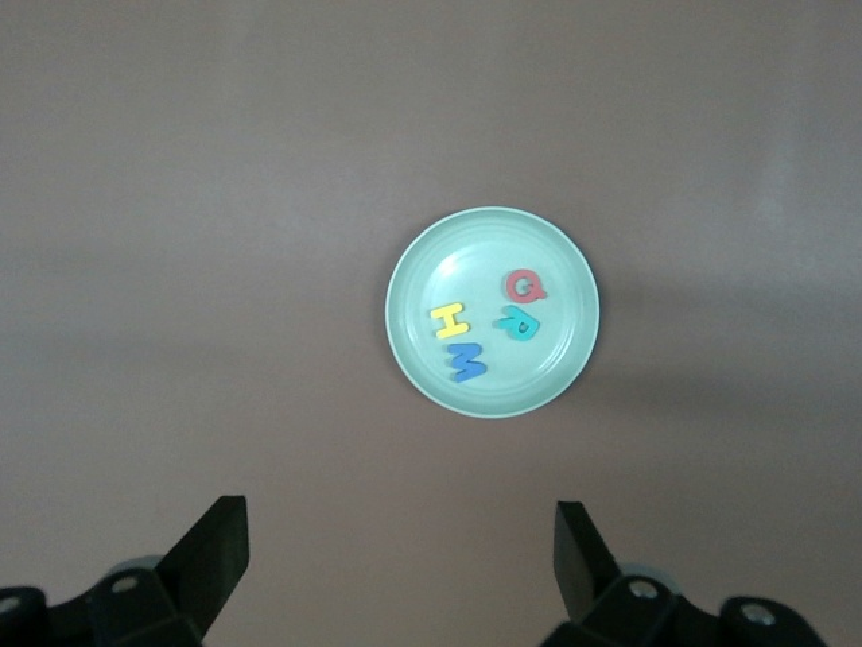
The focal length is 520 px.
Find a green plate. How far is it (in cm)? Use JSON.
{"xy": [492, 297], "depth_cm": 50.7}
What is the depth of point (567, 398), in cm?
52.0
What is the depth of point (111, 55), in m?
0.513
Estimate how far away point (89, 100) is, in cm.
52.1
